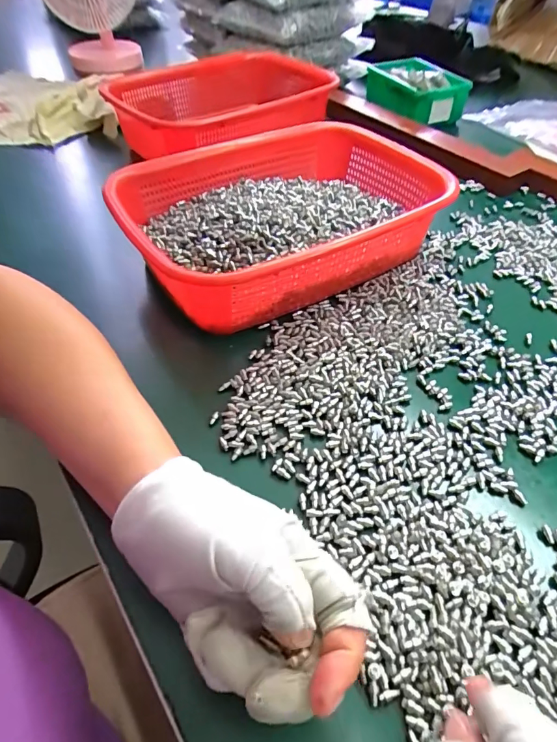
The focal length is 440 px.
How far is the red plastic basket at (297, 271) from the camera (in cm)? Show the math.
Edges: (142, 258), (458, 184)
Actual span ≈ 30.8 cm
Span in pixels = √((458 − 142)² + (258 − 184)²) = 325 px
Depth = focal length × actual span ÷ span in pixels = 440 × 30.8 ÷ 325 = 41.7 cm
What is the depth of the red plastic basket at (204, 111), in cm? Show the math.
Edges: (118, 123), (335, 74)
Actual span ≈ 30.9 cm
Span in pixels = √((335 − 118)² + (123 − 74)²) = 222 px
Depth = focal length × actual span ÷ span in pixels = 440 × 30.9 ÷ 222 = 61.2 cm
